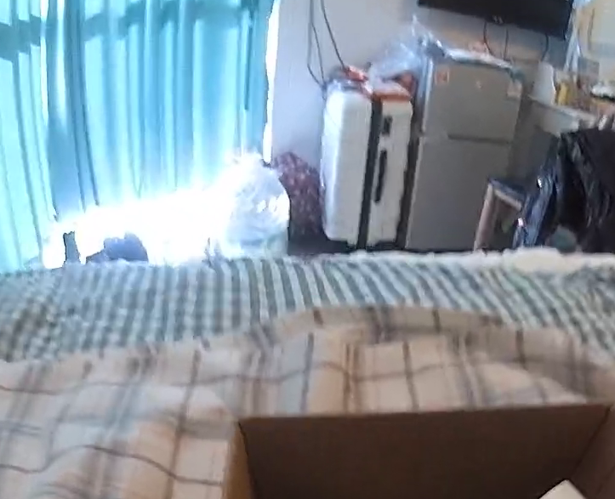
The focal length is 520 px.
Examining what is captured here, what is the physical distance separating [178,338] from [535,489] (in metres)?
0.33

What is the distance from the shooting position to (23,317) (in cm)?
49.4

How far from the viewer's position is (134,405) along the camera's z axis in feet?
1.26

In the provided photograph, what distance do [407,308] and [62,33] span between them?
2.10 meters

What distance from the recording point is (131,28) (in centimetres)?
203.8

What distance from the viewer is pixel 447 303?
1.701 feet

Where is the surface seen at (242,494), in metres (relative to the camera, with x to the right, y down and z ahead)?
(-0.036, 0.122, 0.244)

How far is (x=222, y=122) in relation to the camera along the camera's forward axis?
7.592 ft

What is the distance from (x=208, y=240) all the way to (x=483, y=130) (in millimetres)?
1130

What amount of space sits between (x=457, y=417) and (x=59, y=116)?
2241 millimetres

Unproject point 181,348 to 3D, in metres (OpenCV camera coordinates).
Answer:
(-0.114, 0.085, 0.455)

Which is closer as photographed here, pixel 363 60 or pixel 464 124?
pixel 464 124

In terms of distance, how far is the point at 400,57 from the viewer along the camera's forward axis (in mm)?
2015

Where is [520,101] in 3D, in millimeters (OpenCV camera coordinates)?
(823, -637, 1953)

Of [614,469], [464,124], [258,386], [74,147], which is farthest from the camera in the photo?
[74,147]

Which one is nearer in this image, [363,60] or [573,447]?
[573,447]

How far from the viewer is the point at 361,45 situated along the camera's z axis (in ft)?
6.99

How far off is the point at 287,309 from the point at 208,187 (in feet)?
6.53

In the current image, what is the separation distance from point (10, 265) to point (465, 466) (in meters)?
1.74

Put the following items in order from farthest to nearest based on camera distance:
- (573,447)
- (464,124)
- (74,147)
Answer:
1. (74,147)
2. (464,124)
3. (573,447)

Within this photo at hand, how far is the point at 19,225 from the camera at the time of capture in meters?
1.67

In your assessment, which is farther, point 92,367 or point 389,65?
point 389,65

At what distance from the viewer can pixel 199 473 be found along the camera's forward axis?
34.7 cm
